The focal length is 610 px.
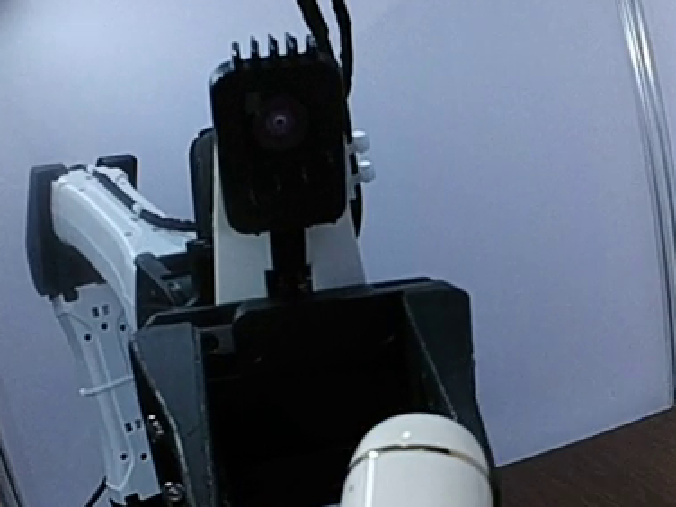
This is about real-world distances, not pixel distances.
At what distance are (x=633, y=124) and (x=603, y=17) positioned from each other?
17.5 centimetres

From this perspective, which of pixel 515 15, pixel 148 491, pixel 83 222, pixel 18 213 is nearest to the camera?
pixel 83 222

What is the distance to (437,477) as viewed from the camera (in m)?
0.081

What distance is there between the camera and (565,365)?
2.722 feet

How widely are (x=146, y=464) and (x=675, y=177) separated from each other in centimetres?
81.4

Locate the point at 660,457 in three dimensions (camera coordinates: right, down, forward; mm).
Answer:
(402, 252, 658)

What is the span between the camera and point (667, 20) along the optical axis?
0.764 m

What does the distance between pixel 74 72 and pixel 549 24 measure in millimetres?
656

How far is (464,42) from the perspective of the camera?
2.603 ft

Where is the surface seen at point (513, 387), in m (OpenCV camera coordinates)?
(0.245, 0.187, 0.816)

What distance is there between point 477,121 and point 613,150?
0.740 ft

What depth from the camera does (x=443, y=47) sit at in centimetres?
78.8

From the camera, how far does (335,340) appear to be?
0.180 metres

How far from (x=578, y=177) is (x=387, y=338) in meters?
0.736

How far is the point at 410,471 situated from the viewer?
0.082 m

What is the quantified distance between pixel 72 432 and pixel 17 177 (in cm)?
33.2

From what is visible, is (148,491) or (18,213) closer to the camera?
(148,491)

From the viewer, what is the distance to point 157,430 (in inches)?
6.44

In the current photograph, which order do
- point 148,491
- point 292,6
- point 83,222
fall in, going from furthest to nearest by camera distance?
point 292,6 → point 148,491 → point 83,222

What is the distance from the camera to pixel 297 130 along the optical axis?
0.169 metres

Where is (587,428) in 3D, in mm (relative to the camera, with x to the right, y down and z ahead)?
(375, 263, 841)

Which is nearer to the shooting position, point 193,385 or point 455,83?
point 193,385

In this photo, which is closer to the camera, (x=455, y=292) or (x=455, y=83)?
(x=455, y=292)
